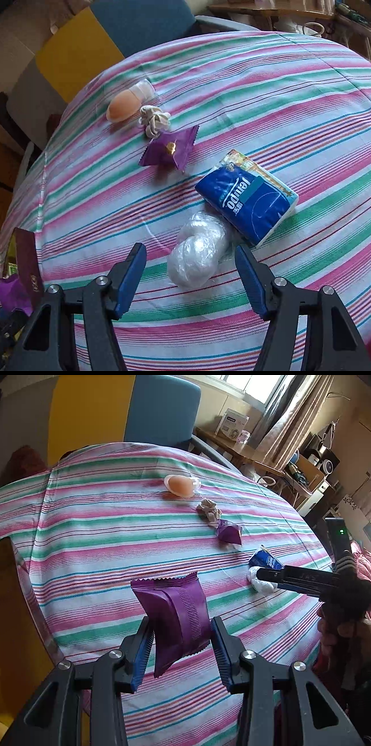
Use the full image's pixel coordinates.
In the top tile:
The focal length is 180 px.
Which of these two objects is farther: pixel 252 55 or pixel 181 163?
pixel 252 55

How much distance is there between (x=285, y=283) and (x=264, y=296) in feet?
0.044

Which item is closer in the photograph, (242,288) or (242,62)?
(242,288)

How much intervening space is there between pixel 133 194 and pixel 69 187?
6.37 inches

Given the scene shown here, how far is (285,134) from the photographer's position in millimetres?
166

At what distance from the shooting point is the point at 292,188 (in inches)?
5.54

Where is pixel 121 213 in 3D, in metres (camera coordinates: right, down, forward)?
(-0.078, 0.034, 0.202)

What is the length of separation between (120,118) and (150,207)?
0.168m

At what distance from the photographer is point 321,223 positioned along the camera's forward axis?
11.6cm

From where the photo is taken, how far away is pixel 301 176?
142 mm

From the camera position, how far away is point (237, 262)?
10.4cm

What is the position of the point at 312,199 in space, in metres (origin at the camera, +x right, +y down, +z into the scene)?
(0.115, 0.010, 0.129)

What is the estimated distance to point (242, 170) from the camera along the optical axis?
13.9 centimetres

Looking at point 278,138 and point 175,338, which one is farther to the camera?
point 278,138

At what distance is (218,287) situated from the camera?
0.423 feet

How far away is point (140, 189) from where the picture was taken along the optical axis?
0.674 feet

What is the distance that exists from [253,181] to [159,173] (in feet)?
0.366
